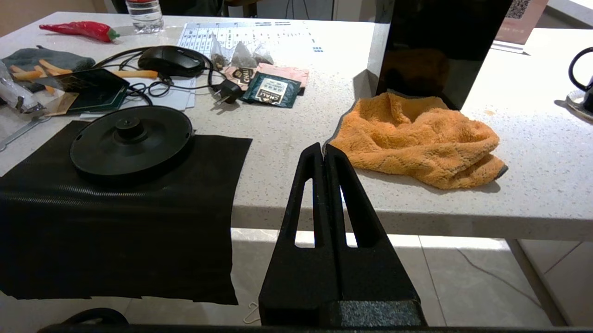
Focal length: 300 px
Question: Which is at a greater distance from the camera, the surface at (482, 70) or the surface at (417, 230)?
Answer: the surface at (482, 70)

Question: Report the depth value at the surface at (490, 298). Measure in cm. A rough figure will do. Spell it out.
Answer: one hundred thirteen centimetres

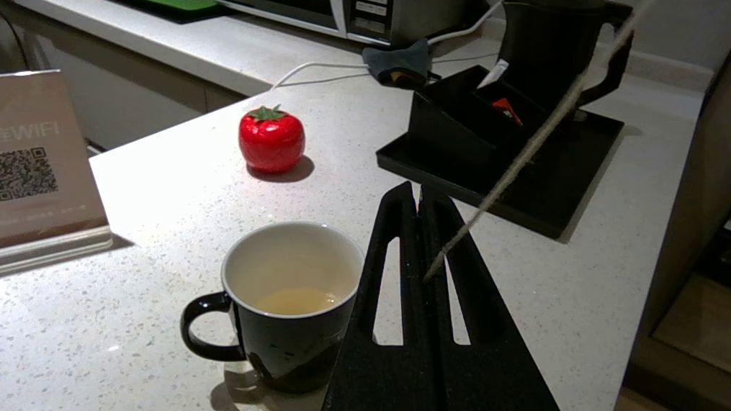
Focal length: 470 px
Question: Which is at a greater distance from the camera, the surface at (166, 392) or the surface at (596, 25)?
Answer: the surface at (596, 25)

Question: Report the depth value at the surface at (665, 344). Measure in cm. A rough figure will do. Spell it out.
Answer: one hundred twenty-three centimetres

